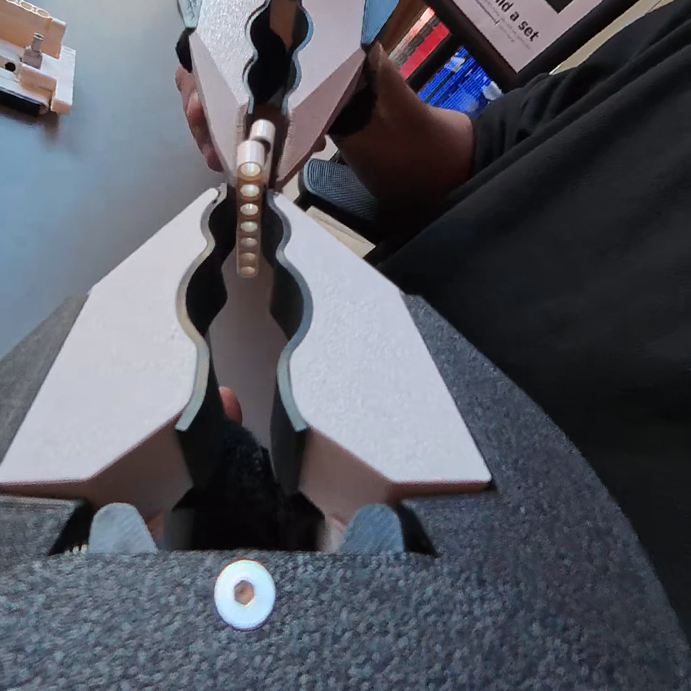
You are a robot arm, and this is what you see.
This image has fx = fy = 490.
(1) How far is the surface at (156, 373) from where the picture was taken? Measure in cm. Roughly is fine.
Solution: It's 8 cm away.
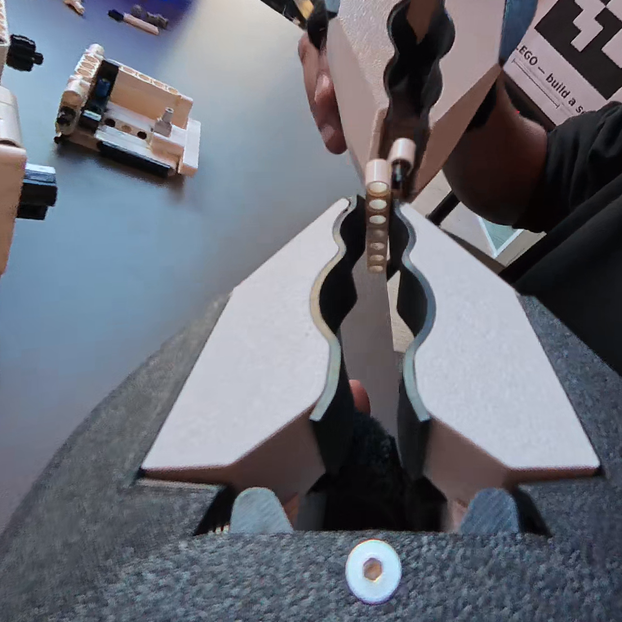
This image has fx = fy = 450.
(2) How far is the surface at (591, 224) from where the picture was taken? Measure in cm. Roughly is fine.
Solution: It's 28 cm away.
